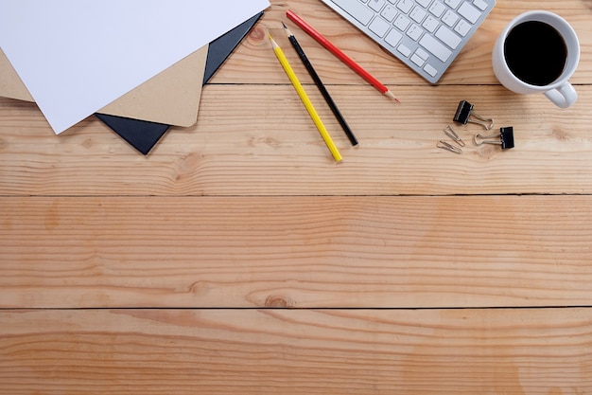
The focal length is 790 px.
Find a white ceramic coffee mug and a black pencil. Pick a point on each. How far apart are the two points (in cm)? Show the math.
White ceramic coffee mug: at (534, 45), depth: about 90.5 cm
Black pencil: at (321, 86), depth: about 93.2 cm
Offset across the image: about 24.8 cm
Depth offset = 93.2 - 90.5 = 2.7 cm
Total distance = sqrt(offset across the image^2 + depth offset^2) = sqrt(24.8^2 + 2.7^2) = 24.9 cm
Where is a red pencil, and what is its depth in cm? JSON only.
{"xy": [339, 54], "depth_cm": 93.5}
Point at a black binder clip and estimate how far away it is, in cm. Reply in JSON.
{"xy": [467, 114], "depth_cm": 93.1}
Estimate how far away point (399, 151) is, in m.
0.94
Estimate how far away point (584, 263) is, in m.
0.93
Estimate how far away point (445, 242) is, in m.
0.93
